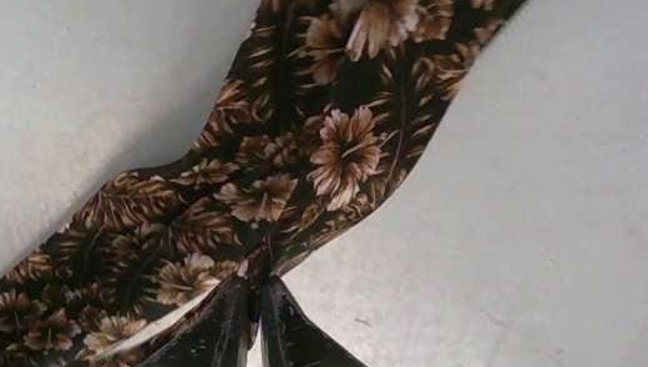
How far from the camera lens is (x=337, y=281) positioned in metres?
0.20

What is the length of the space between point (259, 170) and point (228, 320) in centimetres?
6.8

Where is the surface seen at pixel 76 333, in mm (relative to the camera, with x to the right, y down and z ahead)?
(-88, 53, 177)

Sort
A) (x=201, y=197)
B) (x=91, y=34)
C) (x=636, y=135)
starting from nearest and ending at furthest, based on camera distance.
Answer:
1. (x=91, y=34)
2. (x=201, y=197)
3. (x=636, y=135)

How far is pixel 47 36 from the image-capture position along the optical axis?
13.9cm

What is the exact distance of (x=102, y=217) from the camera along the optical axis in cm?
16.5

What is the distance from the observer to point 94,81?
0.484 feet

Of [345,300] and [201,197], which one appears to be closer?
[201,197]

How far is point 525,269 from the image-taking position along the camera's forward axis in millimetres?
209

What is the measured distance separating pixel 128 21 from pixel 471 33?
93 mm

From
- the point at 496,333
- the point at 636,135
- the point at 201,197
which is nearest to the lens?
the point at 201,197

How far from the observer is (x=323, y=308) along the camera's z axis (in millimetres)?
205

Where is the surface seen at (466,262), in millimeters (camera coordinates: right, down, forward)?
(51, 29, 203)

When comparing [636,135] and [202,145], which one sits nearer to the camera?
[202,145]

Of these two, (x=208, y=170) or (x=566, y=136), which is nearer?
(x=208, y=170)

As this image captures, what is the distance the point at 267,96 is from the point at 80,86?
0.175 ft

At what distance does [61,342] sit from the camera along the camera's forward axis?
17.8 centimetres

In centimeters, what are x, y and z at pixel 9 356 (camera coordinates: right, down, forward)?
(-11.5, 6.3, 17.9)

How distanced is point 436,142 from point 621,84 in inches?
2.21

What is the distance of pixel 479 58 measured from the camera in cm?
16.3

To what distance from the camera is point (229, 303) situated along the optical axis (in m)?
0.11

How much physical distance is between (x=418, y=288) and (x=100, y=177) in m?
0.12

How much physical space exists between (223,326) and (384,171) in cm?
8.2
